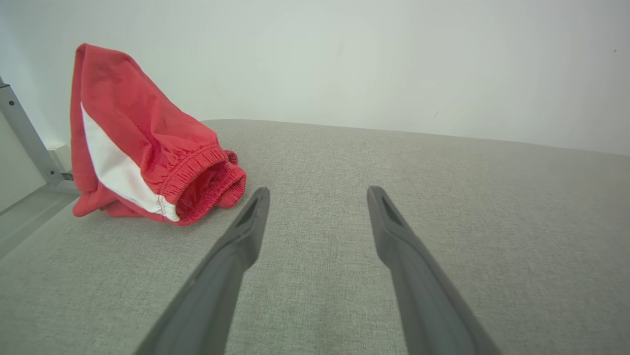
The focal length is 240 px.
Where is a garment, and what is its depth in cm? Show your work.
Position in the image: (138, 143)
Opposite edges: (70, 129), (218, 142)
Apparent size = √((218 - 70)² + (142 - 129)²) = 149 px
True size ≈ 13.8 cm
Depth = focal length × true size / apparent size = 240 × 13.8 / 149 = 22.2 cm
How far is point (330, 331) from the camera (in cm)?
17.2
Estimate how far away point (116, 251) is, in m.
0.216
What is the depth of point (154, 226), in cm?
23.9
